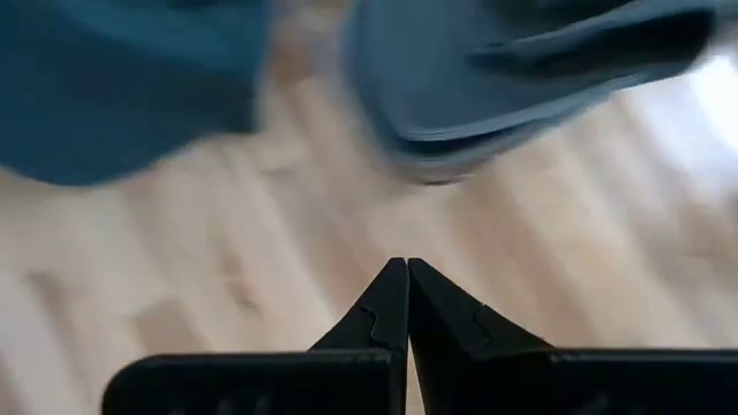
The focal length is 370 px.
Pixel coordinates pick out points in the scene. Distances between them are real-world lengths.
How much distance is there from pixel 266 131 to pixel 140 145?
0.089 meters

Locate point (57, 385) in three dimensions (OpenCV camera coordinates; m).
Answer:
(-0.232, 0.129, 0.270)

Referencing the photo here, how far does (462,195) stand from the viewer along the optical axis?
0.961ft

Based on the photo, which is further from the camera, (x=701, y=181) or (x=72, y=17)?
(x=701, y=181)

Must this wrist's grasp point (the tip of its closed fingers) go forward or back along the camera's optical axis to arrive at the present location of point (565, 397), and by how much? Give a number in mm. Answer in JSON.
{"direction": "back", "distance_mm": 73}

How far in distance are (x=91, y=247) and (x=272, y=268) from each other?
13.8 cm

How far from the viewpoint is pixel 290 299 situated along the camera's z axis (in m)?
0.281

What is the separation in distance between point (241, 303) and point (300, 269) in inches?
1.99

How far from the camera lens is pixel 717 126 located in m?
0.302

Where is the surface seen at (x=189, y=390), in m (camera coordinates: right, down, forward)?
(-0.018, 0.017, 0.035)

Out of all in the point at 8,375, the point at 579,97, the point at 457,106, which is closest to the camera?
the point at 579,97

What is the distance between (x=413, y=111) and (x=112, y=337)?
0.897ft

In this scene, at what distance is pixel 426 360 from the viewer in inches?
3.18

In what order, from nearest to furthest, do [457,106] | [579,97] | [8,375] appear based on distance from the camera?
[579,97] < [457,106] < [8,375]

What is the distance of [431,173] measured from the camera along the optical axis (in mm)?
291

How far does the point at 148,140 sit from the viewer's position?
0.264 m

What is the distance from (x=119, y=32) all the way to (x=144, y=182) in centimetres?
11.6

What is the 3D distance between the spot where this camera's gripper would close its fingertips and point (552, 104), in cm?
14.0

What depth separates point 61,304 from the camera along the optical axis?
27.5 cm

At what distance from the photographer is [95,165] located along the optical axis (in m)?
0.265

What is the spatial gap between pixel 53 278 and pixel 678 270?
1.582ft

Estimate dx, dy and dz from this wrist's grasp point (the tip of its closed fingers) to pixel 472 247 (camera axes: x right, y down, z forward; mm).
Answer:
(64, 11, 181)

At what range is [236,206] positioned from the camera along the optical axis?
28.5 centimetres

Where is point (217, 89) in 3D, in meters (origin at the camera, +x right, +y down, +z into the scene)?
(-0.095, -0.072, 0.224)

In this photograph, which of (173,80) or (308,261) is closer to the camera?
(173,80)

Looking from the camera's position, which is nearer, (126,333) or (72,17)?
(72,17)

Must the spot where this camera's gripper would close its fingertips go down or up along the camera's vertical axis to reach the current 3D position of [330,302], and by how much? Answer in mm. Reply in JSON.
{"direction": "down", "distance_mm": 52}
